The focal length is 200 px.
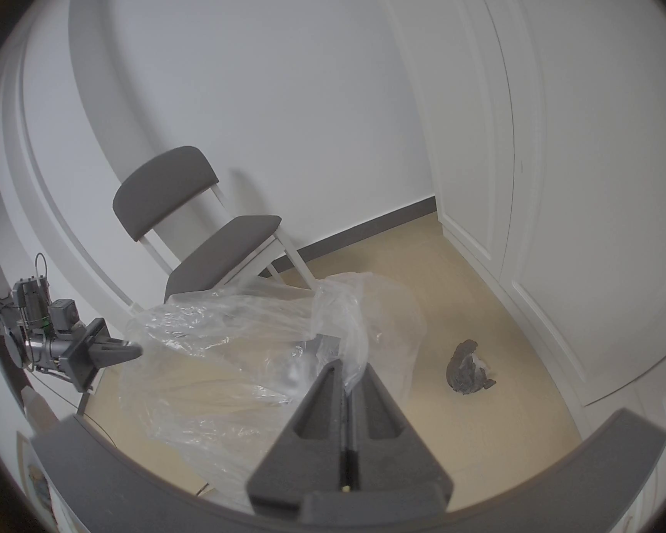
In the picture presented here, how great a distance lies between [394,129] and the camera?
28.10 inches

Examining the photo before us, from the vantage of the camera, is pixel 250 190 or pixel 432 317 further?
pixel 250 190

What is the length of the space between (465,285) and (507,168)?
432mm

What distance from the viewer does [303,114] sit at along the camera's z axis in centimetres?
66.8

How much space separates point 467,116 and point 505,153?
13.0 centimetres

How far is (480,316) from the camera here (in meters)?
0.508

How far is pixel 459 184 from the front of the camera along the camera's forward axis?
497 millimetres

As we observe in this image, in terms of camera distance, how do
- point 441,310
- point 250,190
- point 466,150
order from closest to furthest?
point 466,150, point 441,310, point 250,190

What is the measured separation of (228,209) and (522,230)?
941 millimetres

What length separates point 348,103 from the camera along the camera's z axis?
644 mm

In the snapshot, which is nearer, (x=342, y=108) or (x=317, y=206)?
(x=342, y=108)

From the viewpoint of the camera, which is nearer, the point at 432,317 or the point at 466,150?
the point at 466,150

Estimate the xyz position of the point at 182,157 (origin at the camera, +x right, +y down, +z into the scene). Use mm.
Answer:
(-557, -390, 565)

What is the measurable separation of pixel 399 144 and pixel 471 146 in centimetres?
46.8

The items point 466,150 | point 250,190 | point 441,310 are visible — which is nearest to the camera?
point 466,150

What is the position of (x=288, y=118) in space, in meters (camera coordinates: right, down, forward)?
(-0.185, -0.590, 0.673)

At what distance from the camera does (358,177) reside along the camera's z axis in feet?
2.771

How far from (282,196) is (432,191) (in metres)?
0.743

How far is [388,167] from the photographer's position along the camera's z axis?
32.23 inches

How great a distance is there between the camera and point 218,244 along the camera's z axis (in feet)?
1.831

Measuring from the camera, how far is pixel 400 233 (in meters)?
0.954

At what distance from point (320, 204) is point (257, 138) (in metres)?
0.408

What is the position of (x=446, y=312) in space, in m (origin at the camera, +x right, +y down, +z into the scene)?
(0.363, 0.151, 0.574)
